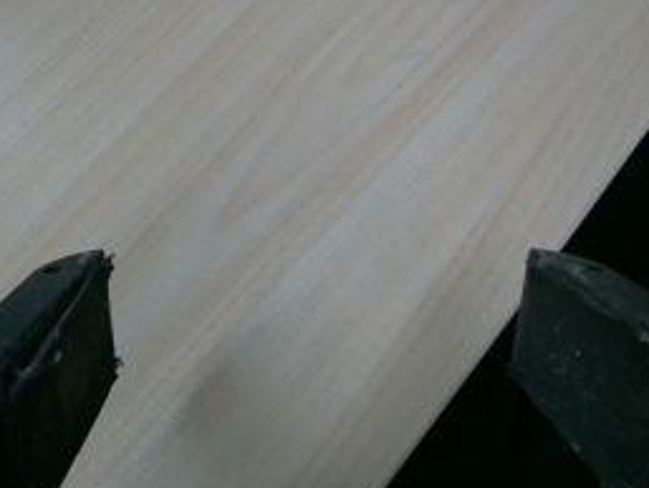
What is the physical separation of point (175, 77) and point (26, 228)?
6.0 cm

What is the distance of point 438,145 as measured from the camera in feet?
0.460

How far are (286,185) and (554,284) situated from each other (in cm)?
7.2

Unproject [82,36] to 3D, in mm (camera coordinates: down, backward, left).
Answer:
(-66, -166, 77)

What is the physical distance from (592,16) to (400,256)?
0.085 meters

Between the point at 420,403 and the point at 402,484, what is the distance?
16mm

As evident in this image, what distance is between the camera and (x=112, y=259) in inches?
5.33

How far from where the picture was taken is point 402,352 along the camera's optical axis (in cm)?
12.1

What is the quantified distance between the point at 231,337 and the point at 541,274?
2.69 inches

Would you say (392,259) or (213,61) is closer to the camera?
(392,259)

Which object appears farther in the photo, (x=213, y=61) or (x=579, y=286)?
(x=213, y=61)

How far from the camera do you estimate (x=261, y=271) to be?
131mm

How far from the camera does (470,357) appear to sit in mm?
120

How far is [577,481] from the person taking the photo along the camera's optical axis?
10.2cm

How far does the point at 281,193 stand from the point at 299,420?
55 millimetres

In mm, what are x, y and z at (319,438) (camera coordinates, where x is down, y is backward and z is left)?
(41, -116, 1)

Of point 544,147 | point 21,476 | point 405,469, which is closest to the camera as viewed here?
point 21,476

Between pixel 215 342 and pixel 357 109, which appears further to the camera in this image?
pixel 357 109

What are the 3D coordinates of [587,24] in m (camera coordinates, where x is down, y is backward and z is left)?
(-0.058, -0.151, -0.069)

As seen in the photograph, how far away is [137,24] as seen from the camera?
6.54 inches

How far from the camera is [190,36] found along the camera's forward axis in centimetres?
16.2

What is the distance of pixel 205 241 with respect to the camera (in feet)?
0.443

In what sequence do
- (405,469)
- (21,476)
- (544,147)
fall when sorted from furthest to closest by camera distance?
(544,147) > (405,469) > (21,476)
